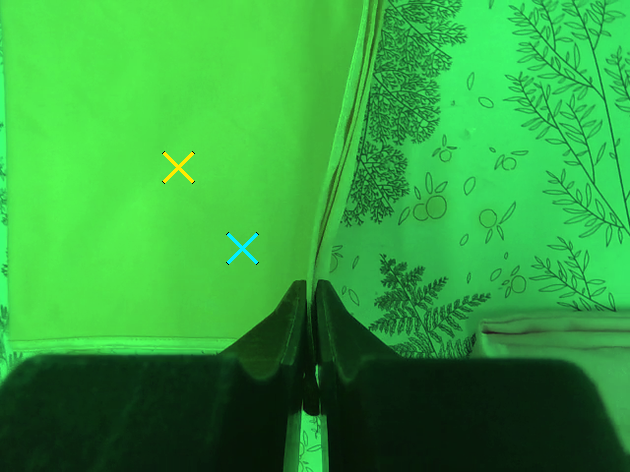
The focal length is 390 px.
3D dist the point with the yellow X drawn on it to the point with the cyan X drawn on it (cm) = 5.7
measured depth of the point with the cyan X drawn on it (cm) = 20.6
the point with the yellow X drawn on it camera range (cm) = 21.0
